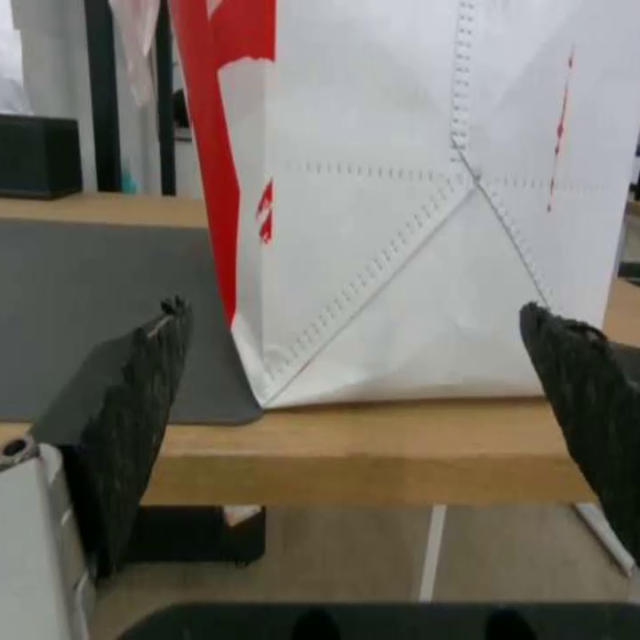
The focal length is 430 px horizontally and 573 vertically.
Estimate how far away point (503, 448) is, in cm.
20.9
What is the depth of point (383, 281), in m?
0.215
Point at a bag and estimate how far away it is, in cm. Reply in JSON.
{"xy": [428, 204], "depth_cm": 21.1}
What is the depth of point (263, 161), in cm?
20.8
